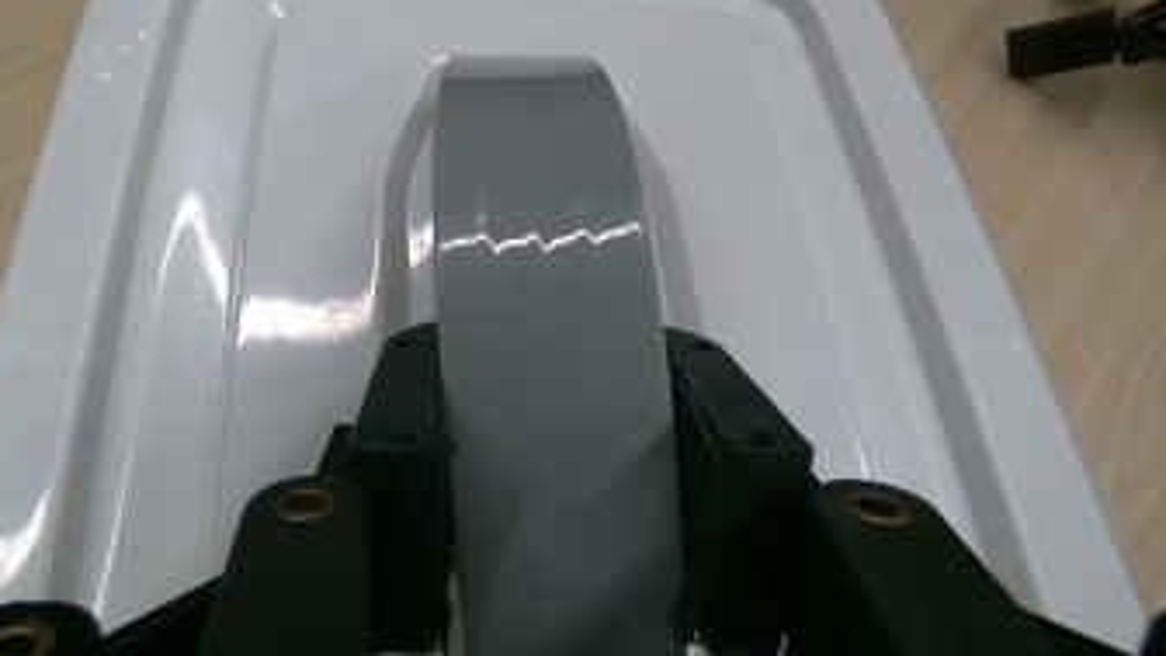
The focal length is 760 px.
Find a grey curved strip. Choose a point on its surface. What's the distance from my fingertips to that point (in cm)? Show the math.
Where the fingertips would meet: at (550, 400), depth ≈ 11.4 cm
Grey curved strip: at (553, 376), depth ≈ 9.5 cm
Forward = object depth - fingertip depth = 9.5 - 11.4 = -1.9 cm
Right of the fingertips ≈ -0.1 cm
Down from the fingertips ≈ -0.4 cm
Total distance = sqrt(forward^2 + right^2 + down^2) = sqrt((-1.9)^2 + (-0.1)^2 + (-0.4)^2) = 1.9 cm
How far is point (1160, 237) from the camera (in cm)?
32.8
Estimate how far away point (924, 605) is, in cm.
6.0
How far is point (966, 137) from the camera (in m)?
0.34
